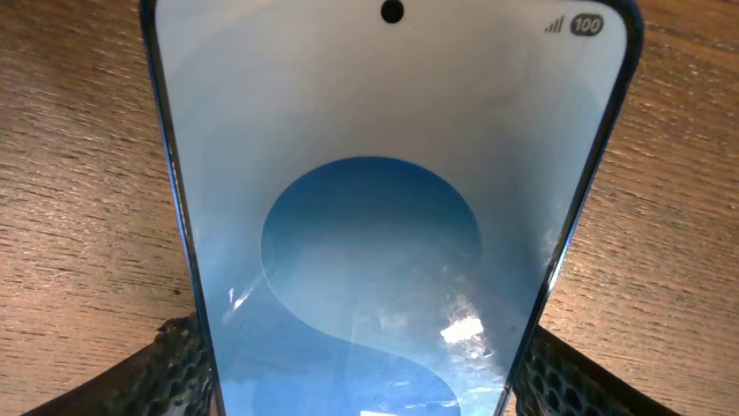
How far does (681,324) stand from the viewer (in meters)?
0.10

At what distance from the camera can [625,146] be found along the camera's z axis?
0.240 feet

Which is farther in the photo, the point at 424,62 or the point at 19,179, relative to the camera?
the point at 19,179

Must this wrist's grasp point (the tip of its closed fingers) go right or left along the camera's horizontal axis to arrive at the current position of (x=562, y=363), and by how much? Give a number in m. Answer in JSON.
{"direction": "right", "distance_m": 0.039}

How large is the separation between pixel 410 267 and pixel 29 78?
0.258ft

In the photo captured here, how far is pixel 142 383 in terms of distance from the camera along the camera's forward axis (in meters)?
0.06

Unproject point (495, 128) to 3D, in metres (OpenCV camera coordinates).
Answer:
(0.021, -0.013, 0.061)

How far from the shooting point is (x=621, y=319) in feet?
0.31

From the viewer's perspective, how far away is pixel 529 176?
2.53 inches

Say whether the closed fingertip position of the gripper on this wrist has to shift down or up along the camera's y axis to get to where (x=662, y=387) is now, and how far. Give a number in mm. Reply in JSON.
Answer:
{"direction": "down", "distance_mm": 17}

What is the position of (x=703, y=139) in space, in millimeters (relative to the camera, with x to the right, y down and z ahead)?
(65, -14, 72)

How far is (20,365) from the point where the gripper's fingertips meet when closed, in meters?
0.10

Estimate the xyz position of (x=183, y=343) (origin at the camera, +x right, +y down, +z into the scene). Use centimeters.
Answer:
(-3.8, 2.8, 7.6)

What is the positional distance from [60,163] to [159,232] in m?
0.02

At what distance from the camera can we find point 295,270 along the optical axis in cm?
7.2

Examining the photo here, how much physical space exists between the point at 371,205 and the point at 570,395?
0.05m

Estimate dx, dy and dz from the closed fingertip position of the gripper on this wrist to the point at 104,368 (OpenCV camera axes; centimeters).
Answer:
(-7.3, 1.1, 0.8)

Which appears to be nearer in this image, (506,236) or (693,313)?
(506,236)

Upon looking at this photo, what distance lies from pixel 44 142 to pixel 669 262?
0.14m

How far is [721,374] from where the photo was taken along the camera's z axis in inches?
4.07

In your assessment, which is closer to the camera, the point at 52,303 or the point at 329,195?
the point at 329,195

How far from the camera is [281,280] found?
0.07m

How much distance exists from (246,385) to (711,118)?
0.11 m

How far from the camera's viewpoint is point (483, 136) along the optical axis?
0.202 ft

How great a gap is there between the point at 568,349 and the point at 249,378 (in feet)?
0.23
